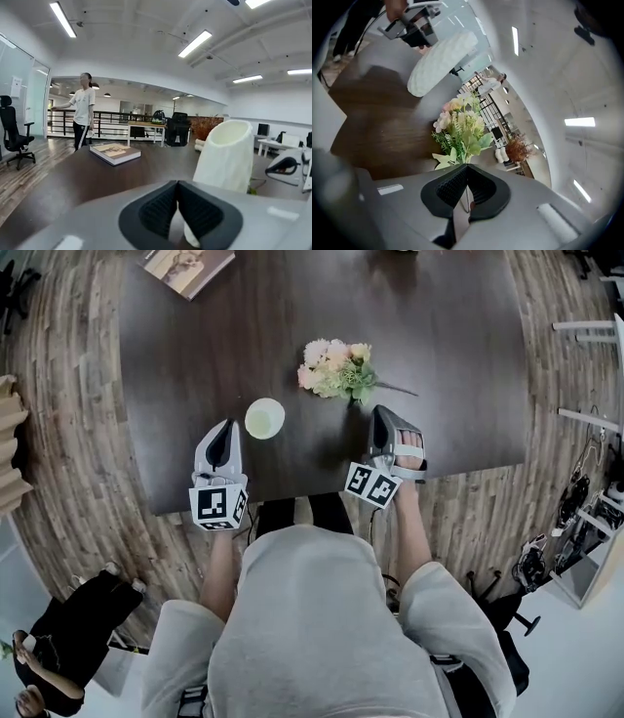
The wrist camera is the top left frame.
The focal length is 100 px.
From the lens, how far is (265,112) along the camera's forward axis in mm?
2774

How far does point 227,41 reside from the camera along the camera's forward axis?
2.007 metres

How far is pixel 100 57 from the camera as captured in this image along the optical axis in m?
2.932

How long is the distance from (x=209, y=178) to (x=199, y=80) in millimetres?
4682

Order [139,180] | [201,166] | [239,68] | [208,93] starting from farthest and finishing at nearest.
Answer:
[208,93] > [239,68] > [139,180] > [201,166]

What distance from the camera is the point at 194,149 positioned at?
0.689 metres

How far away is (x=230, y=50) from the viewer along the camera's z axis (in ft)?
7.482

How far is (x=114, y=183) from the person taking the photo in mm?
271

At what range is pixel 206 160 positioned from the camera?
0.097m

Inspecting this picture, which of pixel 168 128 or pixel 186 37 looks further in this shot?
pixel 186 37

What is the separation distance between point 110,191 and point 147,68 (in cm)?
381.8

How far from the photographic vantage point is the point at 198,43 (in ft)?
5.960

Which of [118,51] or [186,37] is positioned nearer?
[186,37]

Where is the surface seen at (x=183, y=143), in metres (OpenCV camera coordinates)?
(0.587, 0.405, 2.118)

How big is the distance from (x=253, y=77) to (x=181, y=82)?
2.645 m

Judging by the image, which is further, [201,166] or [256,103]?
[256,103]

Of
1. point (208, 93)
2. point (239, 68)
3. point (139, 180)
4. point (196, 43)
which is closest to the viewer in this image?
point (139, 180)

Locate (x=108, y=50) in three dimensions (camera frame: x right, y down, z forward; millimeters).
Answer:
(-1705, -2515, 2951)

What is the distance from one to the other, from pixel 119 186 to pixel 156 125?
7.769 ft

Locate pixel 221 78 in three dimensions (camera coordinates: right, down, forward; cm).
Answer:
(285.2, -218.9, 378.7)

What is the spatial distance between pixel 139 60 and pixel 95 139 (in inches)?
120.32

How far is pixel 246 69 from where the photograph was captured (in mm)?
2756

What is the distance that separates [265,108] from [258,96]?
659mm
